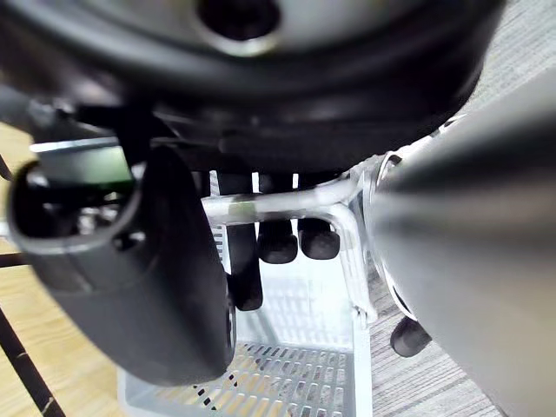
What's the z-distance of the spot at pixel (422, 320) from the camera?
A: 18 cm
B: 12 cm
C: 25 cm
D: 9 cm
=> B
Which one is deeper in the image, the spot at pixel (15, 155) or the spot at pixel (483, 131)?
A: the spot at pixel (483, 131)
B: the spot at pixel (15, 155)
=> B
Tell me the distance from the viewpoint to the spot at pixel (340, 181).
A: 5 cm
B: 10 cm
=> B
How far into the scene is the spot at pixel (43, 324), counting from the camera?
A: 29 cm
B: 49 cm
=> A
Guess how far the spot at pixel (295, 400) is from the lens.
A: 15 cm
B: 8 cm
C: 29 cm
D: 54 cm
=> C
